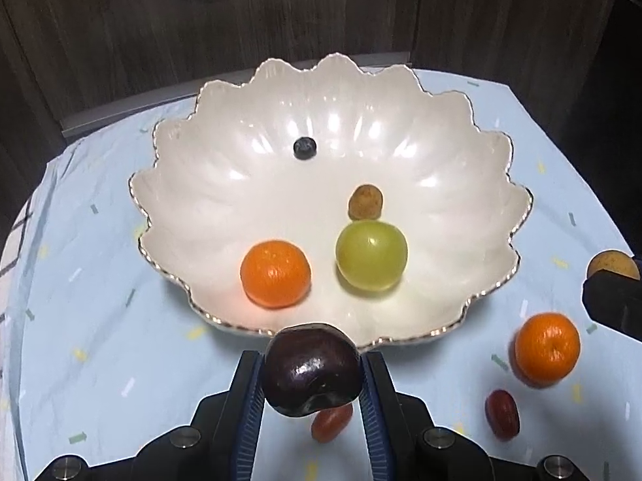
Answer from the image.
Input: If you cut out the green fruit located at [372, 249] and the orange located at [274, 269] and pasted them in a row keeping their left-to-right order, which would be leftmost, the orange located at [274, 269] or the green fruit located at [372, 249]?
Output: The orange.
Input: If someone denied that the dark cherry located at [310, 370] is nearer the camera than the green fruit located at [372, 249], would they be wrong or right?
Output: Wrong.
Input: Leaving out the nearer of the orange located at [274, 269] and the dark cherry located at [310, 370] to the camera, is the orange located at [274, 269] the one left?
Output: Yes.
